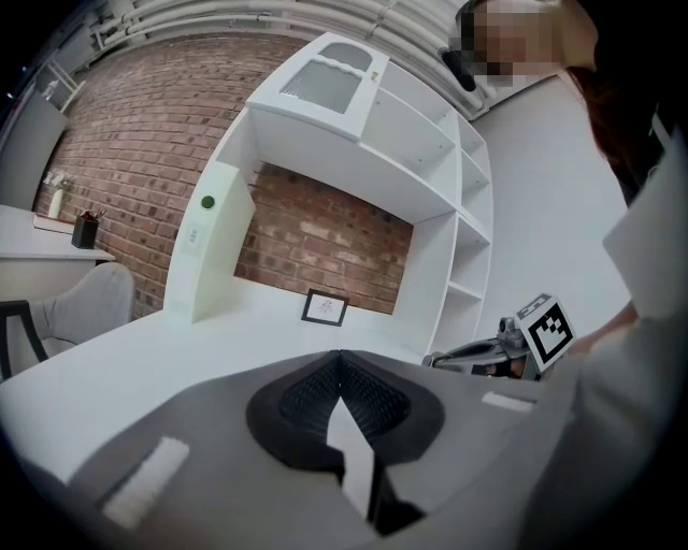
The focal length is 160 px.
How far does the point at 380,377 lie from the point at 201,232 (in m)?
0.347

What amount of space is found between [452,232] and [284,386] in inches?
24.07

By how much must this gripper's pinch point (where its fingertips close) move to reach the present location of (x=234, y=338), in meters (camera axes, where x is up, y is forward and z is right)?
(-0.079, 0.161, -0.214)

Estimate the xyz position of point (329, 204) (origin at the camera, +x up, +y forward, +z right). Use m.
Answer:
(0.281, 0.649, -0.045)

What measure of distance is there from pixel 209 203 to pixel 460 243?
3.030 ft

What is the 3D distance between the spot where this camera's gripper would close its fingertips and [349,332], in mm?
461

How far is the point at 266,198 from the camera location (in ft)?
1.861

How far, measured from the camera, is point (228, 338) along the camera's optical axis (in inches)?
10.27

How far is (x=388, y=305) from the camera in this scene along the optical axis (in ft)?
2.504

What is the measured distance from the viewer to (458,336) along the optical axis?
23.39 inches

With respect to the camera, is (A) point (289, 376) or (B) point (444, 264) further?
(B) point (444, 264)

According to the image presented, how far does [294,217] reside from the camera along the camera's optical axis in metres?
0.606

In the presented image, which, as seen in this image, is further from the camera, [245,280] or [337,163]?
[245,280]

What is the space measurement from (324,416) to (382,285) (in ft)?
2.303

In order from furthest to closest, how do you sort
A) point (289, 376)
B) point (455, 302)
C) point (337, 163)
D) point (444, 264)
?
point (455, 302)
point (444, 264)
point (337, 163)
point (289, 376)

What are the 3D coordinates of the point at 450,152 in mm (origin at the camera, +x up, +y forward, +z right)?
(511, 517, 472)

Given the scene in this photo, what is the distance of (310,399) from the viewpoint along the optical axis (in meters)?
0.065

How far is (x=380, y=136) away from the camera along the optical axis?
59.5 cm

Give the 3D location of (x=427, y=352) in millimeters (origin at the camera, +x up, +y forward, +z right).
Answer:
(-262, 451, 279)

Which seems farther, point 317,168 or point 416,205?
point 416,205

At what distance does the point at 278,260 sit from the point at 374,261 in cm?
41.2

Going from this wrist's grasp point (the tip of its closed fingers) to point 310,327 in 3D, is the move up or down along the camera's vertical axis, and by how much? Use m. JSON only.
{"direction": "down", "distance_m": 0.120}

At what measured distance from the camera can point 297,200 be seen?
23.86 inches

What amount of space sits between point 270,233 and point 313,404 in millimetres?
610

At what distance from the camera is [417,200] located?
0.509 meters

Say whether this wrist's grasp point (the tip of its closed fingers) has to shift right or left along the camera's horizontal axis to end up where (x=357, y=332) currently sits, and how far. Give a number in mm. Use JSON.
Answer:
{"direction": "right", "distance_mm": 54}

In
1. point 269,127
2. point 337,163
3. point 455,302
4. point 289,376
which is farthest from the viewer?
point 455,302
